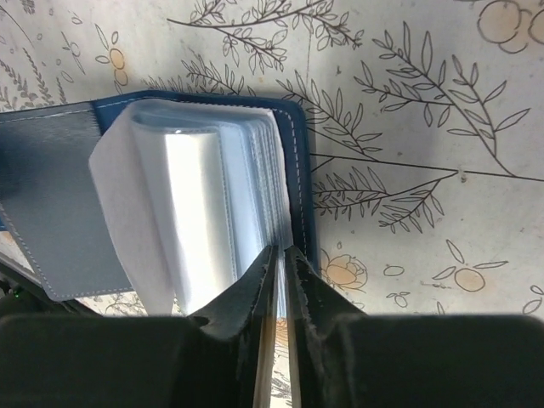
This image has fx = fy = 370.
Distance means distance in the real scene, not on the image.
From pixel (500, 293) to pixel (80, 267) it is 18.7 cm.
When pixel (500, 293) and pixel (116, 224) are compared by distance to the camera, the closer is pixel (500, 293).
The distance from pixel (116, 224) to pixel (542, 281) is 15.6 cm.
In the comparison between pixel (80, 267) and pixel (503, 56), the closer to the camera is pixel (503, 56).
